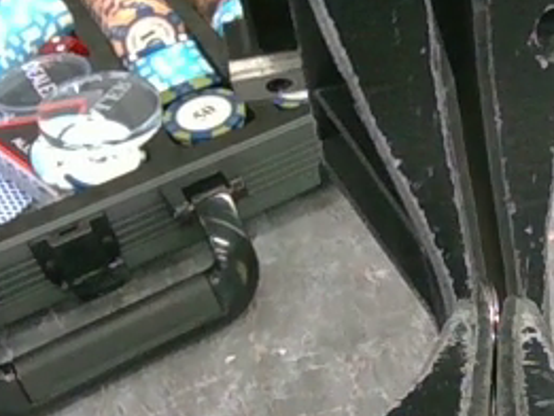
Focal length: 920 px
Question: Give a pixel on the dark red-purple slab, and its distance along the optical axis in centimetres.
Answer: Not found.

Question: Length of the straight line joining point 338,370 and the black case seen at 83,330?
Answer: 11.2 centimetres.

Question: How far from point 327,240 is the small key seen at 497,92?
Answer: Not in the image.

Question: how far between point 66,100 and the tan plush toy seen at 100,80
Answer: No tan plush toy visible.

